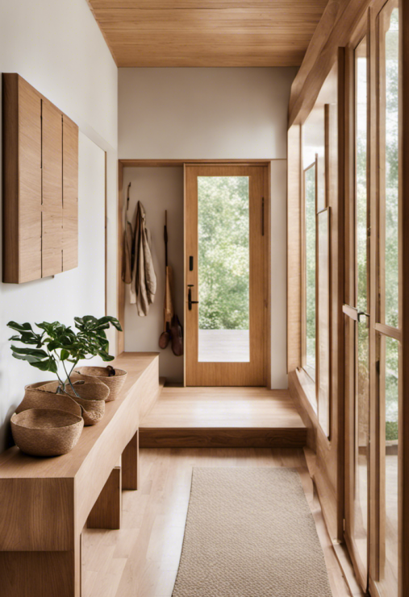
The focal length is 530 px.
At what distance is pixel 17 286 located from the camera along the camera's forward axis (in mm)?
2059

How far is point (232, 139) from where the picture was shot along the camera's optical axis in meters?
4.39

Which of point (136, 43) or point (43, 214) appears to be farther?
point (136, 43)

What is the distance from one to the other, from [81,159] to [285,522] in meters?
2.30

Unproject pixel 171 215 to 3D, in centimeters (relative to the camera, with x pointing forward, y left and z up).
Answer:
(481, 30, 75)

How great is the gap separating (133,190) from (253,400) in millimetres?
2126

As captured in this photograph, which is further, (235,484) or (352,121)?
(235,484)

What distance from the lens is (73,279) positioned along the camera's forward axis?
9.55ft

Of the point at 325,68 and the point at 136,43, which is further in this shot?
the point at 136,43

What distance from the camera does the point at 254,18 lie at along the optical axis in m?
3.44

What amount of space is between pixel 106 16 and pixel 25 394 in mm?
2555

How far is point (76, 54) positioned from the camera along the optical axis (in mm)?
2965

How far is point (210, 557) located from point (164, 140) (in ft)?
10.6

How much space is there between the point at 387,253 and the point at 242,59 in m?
3.00

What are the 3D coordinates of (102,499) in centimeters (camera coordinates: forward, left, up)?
(255, 49, -96)

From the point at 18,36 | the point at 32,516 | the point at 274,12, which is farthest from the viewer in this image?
the point at 274,12

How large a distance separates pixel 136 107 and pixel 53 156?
2215 millimetres

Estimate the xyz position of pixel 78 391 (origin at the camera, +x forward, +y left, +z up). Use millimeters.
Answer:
(2208, 518, -385)

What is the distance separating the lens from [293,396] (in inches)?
167

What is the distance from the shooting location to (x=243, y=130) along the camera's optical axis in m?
4.38

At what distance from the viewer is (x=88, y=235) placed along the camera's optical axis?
132 inches

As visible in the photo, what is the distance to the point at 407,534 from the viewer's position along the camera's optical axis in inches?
57.2

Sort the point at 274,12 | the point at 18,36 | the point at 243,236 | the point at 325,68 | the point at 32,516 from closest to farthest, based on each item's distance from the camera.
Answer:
the point at 32,516 → the point at 18,36 → the point at 325,68 → the point at 274,12 → the point at 243,236
